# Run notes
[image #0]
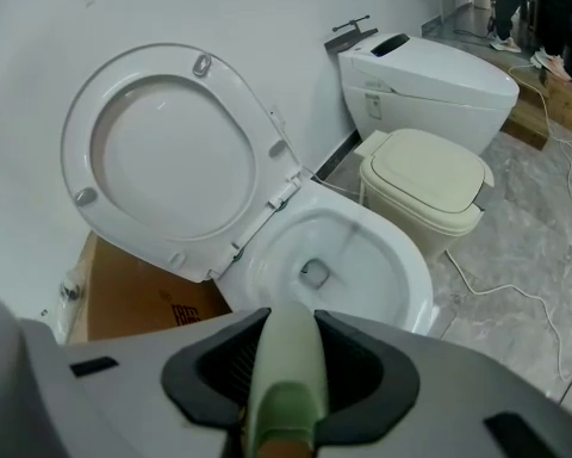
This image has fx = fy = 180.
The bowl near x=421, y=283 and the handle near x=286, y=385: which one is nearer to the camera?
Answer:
The handle is closer to the camera.
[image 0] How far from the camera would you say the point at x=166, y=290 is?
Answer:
Close to 0.400 metres.
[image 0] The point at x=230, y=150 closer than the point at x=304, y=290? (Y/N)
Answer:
Y
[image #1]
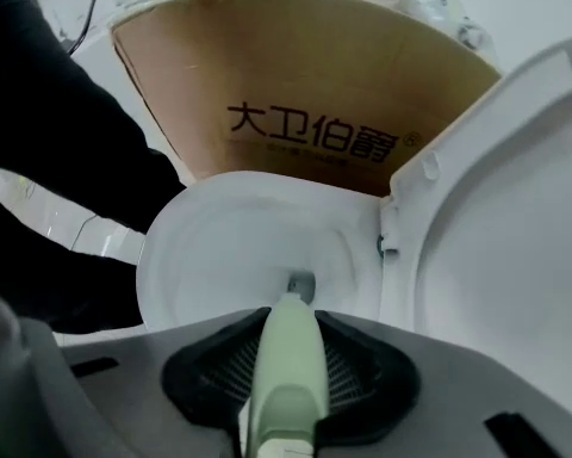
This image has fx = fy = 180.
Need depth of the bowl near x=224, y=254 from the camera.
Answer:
The camera is 0.369 metres from the bowl near x=224, y=254.
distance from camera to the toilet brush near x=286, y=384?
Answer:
Roughly 0.065 metres from the viewpoint.
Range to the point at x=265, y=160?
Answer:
It's about 0.430 metres away.
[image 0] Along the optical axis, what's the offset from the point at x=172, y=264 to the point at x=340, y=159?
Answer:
0.605 metres more distance.
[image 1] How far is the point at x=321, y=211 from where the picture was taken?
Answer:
Roughly 0.321 metres.
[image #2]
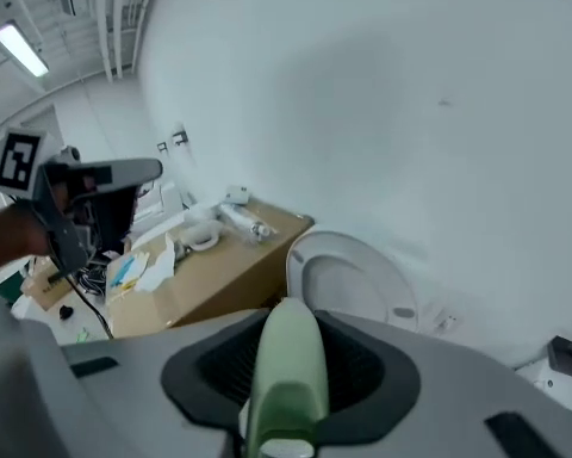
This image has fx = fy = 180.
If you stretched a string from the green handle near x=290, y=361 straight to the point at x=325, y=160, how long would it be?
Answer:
Approximately 0.546 metres.
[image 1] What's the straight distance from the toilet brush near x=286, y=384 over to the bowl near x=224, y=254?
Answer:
Close to 0.331 metres.
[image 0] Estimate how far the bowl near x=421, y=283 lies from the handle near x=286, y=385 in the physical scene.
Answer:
I get 0.297 metres.
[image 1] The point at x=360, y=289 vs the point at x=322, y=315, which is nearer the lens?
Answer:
The point at x=322, y=315 is nearer the lens.
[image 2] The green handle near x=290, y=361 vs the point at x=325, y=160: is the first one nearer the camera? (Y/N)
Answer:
Y
